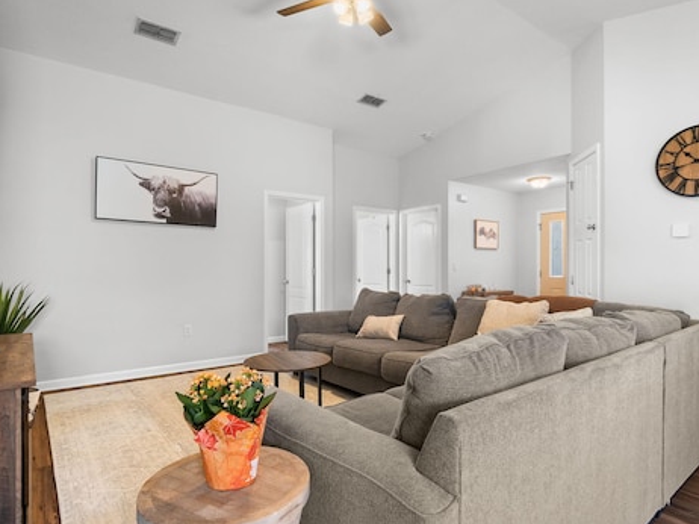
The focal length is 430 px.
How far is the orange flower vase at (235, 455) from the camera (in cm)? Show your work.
Opposite edges: (224, 411), (224, 491)
Real span ≈ 18.9 cm
Span in pixels = 491 - 411 = 80 px
Depth = focal length * real span / span in pixels = 430 * 18.9 / 80 = 101.6 cm
